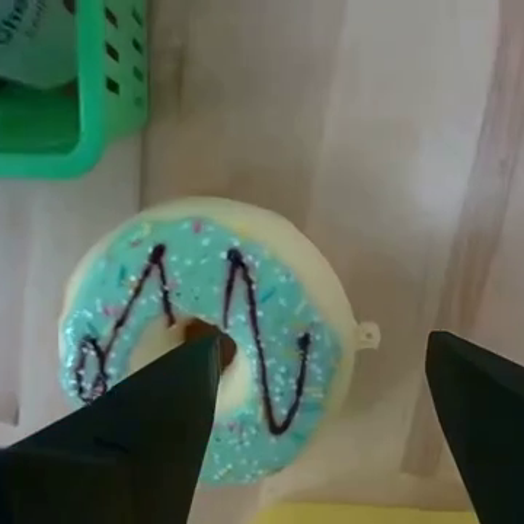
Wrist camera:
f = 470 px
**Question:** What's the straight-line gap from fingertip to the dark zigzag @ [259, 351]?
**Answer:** 20 mm

